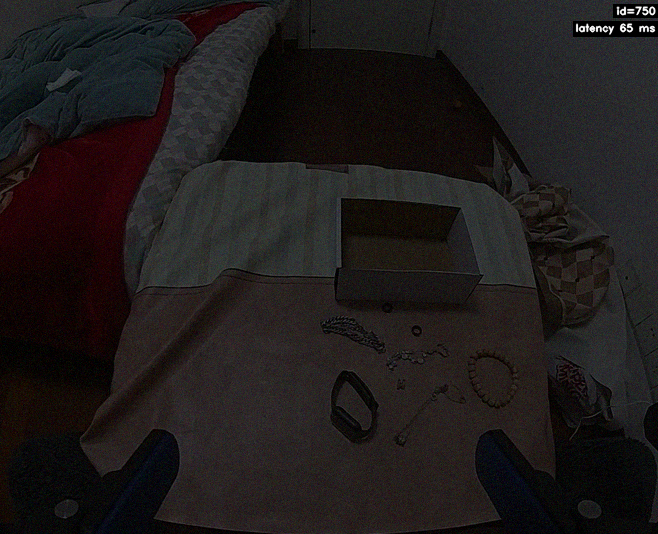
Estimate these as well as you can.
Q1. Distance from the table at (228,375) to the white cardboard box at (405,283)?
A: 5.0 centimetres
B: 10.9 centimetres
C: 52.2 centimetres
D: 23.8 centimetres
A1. D: 23.8 centimetres

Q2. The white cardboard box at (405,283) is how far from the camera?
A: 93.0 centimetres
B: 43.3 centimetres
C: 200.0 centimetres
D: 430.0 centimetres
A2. B: 43.3 centimetres

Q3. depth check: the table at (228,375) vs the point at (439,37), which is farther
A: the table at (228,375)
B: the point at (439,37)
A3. B: the point at (439,37)

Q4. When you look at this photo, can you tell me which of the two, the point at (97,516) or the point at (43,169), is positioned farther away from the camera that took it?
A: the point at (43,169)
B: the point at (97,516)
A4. A: the point at (43,169)

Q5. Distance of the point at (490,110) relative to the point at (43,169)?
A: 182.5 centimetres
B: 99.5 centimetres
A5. A: 182.5 centimetres

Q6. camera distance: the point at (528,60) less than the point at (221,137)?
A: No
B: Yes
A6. A: No

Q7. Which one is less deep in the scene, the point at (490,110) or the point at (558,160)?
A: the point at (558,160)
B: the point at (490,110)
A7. A: the point at (558,160)

